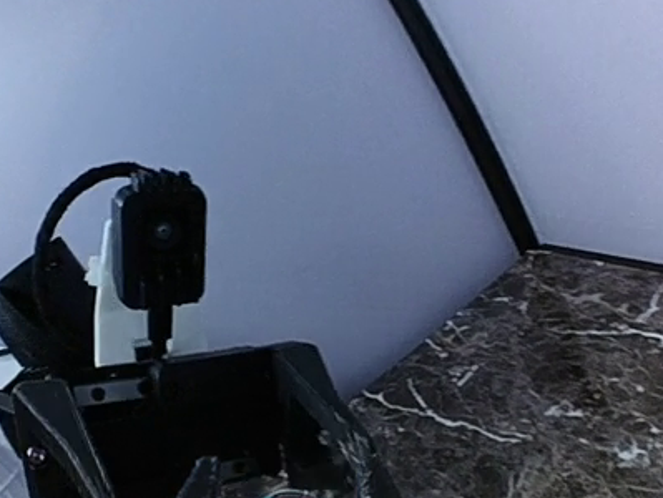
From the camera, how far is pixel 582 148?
0.69 m

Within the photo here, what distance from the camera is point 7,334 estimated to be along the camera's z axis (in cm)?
28.1

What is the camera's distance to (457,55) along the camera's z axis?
80.0cm

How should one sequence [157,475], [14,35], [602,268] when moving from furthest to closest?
[602,268]
[14,35]
[157,475]

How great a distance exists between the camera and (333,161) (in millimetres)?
793

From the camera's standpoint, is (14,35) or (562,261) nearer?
(14,35)

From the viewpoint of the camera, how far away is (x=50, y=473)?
178mm

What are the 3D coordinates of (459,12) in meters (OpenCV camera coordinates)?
(0.182, -0.324, 0.731)

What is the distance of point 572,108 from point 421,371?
0.40 metres

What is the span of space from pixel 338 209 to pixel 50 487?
2.139 ft

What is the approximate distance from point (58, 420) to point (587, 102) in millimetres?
658

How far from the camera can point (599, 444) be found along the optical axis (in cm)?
49.0

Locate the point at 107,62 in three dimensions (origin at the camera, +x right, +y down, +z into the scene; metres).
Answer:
(-0.286, -0.237, 0.661)

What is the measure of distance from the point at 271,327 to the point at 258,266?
9.0 cm

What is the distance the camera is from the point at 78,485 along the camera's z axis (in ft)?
0.49

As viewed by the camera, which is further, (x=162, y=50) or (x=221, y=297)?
(x=221, y=297)

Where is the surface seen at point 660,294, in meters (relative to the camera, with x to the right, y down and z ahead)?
(0.395, 0.062, 0.609)

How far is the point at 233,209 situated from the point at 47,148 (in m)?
0.26

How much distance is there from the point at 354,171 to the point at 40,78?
449 millimetres

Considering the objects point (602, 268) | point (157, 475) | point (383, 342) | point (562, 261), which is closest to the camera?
point (157, 475)

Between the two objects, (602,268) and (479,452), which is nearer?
(479,452)

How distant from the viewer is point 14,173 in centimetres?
63.7

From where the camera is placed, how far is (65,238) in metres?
0.66
